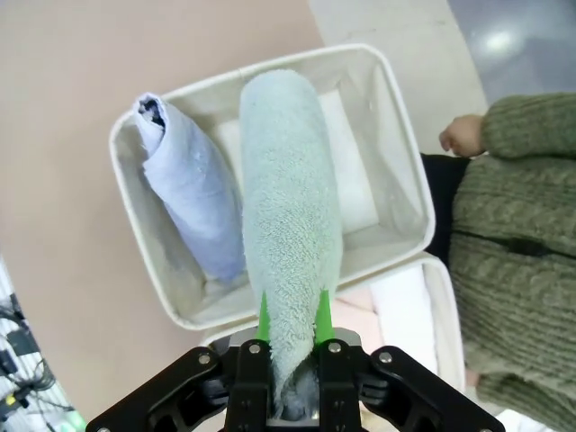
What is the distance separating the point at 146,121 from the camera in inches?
8.53

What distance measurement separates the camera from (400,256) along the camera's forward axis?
313 millimetres

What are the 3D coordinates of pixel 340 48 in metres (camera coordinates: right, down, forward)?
(0.049, -0.169, 0.280)

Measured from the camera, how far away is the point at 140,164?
314 millimetres

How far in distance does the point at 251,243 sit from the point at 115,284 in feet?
1.167

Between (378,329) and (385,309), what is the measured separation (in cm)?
3.1

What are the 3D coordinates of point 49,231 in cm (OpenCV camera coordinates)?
(-35.7, 1.1, 39.7)

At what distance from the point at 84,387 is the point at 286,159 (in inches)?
20.92

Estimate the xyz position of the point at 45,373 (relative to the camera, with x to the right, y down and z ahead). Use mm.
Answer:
(-566, 345, 551)

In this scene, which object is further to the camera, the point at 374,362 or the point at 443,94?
the point at 443,94

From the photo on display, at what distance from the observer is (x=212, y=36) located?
39.1cm

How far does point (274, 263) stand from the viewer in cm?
13.9

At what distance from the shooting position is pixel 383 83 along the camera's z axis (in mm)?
303

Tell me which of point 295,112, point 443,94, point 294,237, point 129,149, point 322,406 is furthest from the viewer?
point 443,94

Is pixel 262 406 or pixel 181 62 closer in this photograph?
pixel 262 406

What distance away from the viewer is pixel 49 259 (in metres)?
0.401

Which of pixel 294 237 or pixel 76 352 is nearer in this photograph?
pixel 294 237

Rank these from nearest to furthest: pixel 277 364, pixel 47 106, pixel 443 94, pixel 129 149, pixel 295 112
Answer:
pixel 277 364 → pixel 295 112 → pixel 129 149 → pixel 47 106 → pixel 443 94

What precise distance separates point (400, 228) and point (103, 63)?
465 mm

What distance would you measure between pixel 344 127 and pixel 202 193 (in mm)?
222

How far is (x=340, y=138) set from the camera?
422mm

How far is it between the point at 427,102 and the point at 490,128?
1.028 metres

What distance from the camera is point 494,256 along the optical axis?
373 millimetres
